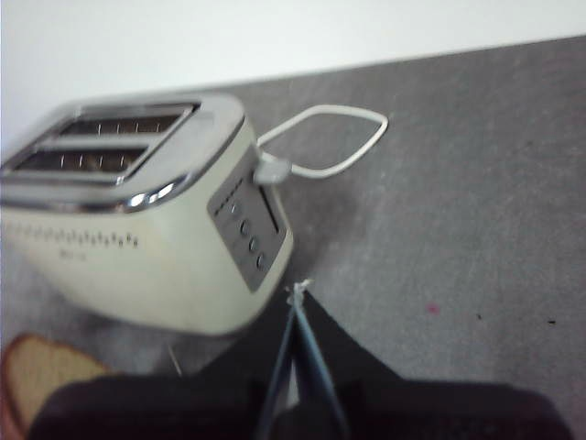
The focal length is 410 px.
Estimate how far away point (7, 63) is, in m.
1.020
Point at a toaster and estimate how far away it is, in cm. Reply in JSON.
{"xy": [133, 201], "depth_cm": 27.2}
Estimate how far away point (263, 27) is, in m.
0.775
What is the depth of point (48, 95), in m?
1.062
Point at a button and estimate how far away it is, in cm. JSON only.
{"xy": [244, 226], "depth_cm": 33.8}
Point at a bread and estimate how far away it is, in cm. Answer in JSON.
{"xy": [39, 366], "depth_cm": 26.8}
